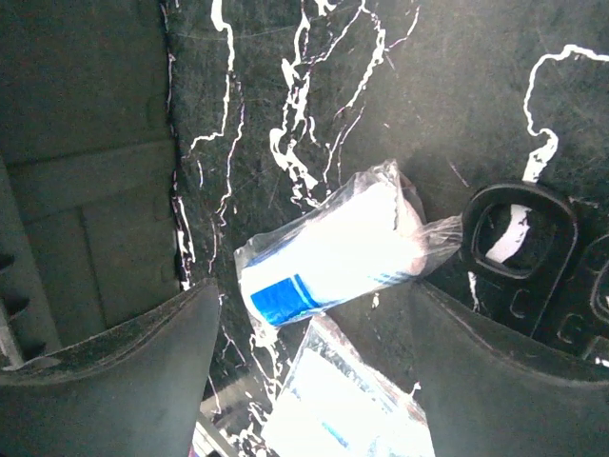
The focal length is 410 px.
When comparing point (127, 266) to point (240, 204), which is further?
point (127, 266)

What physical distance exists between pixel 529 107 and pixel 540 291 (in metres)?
0.051

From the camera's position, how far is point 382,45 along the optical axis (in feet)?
0.420

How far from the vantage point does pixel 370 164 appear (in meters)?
0.146

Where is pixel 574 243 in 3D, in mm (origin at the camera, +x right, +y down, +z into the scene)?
(69, 4, 103)

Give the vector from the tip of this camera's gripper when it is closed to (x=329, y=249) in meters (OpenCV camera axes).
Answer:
(0.005, -0.013, -0.012)

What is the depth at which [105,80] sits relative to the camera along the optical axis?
0.191 m

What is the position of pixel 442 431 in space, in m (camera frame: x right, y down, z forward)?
(0.035, 0.051, 0.102)

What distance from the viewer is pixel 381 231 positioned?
12.6 centimetres

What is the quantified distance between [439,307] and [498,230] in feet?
0.105

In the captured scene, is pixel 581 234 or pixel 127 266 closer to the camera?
pixel 581 234

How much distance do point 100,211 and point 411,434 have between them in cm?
18.7

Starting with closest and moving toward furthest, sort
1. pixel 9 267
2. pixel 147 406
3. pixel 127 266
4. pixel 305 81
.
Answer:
1. pixel 147 406
2. pixel 305 81
3. pixel 9 267
4. pixel 127 266

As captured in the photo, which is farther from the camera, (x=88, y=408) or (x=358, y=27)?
(x=358, y=27)

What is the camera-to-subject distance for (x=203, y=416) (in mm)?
369

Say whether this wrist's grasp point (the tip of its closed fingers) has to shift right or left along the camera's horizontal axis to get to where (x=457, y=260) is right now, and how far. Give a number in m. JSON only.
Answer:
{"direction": "right", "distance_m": 0.047}

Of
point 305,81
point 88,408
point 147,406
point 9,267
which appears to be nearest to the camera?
point 88,408

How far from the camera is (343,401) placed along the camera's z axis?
0.199 meters

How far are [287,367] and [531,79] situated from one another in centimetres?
18.9

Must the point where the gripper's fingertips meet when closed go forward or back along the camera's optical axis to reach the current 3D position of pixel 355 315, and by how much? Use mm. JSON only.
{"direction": "forward", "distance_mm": 30}

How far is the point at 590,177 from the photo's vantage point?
9.9 centimetres

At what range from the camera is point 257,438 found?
300 millimetres

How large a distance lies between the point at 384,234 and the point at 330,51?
0.067 meters

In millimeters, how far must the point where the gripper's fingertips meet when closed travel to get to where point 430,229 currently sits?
46

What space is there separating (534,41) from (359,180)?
64mm

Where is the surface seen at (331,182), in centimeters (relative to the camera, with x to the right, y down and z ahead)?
(1.1, -1.8, 16.3)

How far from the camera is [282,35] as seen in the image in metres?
0.156
